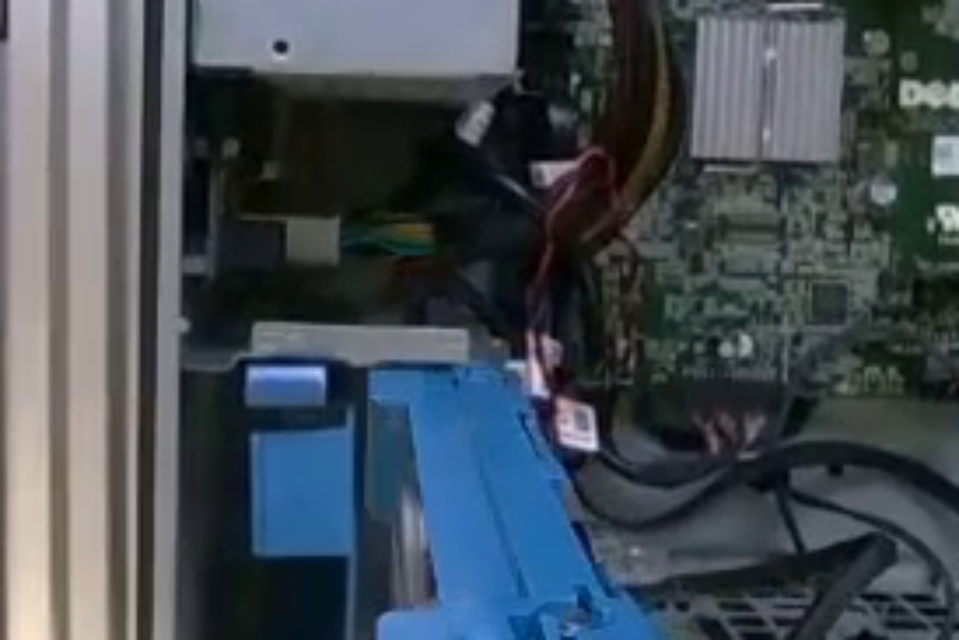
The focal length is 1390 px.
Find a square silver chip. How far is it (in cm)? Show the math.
Location: (764, 71)
Edges: (691, 87), (845, 87)
Apparent span = 845 − 691 = 154 px
Real span ≈ 4.6 cm
Distance = focal length × real span ÷ apparent span = 1390 × 4.6 ÷ 154 = 41.5 cm
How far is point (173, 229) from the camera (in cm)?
27.0
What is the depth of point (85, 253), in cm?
44.9
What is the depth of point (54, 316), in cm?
45.0
